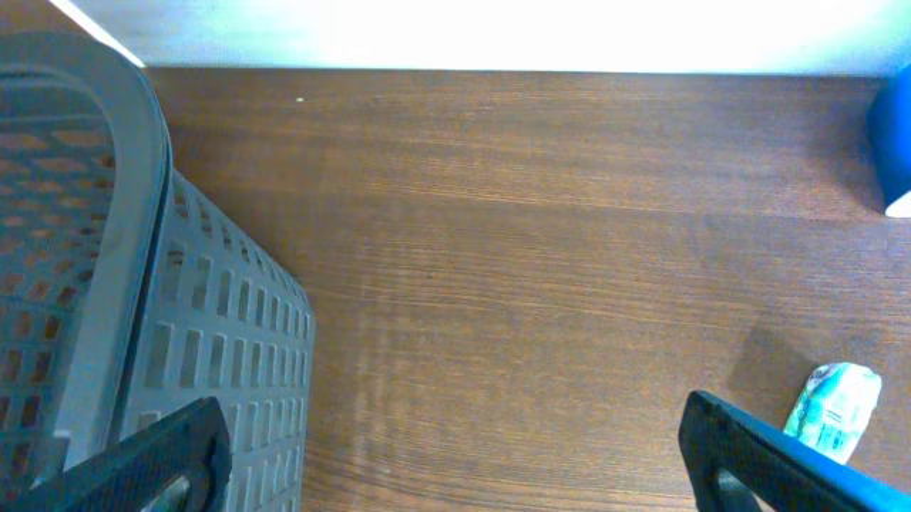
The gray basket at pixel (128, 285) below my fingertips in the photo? no
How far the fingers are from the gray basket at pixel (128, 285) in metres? 0.136 meters
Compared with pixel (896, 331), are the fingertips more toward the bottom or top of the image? bottom
